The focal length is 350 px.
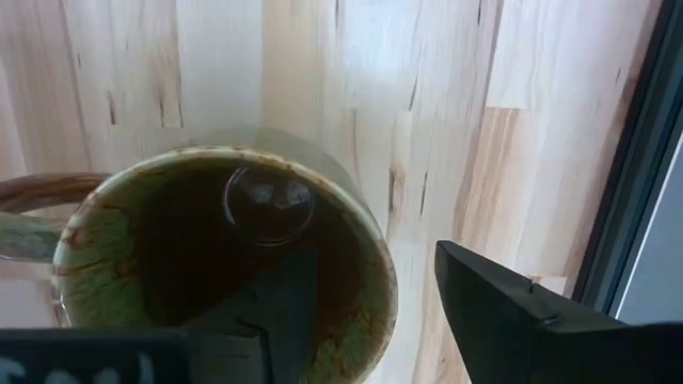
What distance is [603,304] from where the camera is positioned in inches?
9.82

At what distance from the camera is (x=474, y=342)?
3.27 inches

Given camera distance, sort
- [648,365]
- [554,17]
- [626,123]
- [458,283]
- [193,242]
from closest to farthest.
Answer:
[648,365] < [458,283] < [193,242] < [554,17] < [626,123]

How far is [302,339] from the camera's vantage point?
3.35 inches

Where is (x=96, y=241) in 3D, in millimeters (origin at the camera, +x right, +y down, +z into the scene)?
(-72, 14, 100)

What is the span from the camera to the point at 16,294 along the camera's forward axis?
0.21 meters

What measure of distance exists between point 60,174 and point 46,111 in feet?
0.11

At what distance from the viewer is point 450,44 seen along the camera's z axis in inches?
7.76

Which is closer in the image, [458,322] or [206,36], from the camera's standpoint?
[458,322]

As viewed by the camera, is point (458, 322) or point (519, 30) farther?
point (519, 30)

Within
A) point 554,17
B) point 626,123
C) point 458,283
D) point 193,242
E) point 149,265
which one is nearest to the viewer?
point 458,283

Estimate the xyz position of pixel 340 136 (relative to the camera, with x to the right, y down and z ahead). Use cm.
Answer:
(-0.1, -3.5, 20.6)

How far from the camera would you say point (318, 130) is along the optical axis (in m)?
0.20

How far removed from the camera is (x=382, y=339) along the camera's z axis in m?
0.11

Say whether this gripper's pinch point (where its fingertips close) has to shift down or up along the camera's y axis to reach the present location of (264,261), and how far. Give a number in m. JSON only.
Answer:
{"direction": "down", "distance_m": 0.022}

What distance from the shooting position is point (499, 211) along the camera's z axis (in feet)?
0.76

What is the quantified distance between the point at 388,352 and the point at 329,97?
18.8 centimetres

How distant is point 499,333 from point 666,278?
285 millimetres

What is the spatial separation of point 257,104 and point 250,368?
168 millimetres

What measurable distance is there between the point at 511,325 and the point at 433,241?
0.556ft

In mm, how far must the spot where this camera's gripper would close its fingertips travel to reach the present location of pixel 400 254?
130

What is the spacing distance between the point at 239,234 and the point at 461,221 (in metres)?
0.14

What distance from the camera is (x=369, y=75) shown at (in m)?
0.20

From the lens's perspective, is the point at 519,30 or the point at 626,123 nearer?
the point at 519,30

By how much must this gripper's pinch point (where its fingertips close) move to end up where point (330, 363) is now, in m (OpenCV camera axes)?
(-0.015, 0.039, 0.008)

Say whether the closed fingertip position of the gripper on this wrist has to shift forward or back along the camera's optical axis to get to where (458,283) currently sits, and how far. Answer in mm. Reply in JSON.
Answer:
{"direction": "back", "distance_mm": 19}

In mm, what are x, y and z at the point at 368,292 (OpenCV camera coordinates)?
(9, 34, 120)
